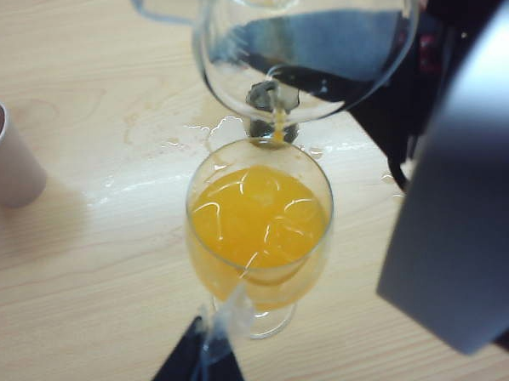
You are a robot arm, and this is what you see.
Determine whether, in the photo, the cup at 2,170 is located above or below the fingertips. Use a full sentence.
The cup at 2,170 appears above the fingertips in the photo.
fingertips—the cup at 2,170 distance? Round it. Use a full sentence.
The Euclidean distance from the gripper fingertips to the cup at 2,170 is 31 centimetres.
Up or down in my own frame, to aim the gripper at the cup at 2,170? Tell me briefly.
The gripper should go down.
